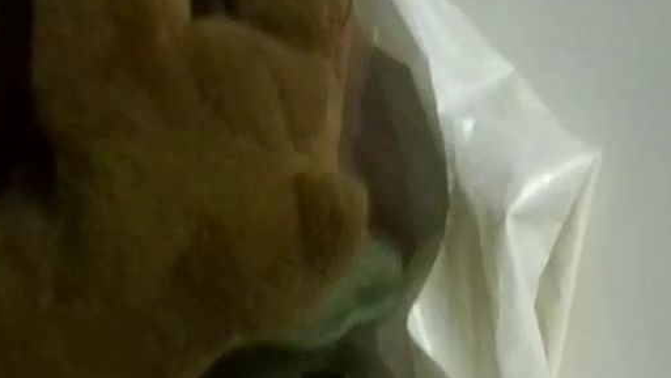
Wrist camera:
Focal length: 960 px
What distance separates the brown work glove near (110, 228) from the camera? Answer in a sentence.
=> From the viewpoint of this photo, the brown work glove near (110, 228) is 17.8cm away.
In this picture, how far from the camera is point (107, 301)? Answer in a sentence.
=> The camera is separated from point (107, 301) by 18.0cm.
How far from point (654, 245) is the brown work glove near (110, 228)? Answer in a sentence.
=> Point (654, 245) lies at a distance from the brown work glove near (110, 228) of about 13.3cm.
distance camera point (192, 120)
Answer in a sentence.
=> The distance between the lens and point (192, 120) is 17.9cm.
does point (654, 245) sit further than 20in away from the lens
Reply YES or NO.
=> NO
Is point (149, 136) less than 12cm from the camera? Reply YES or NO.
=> NO
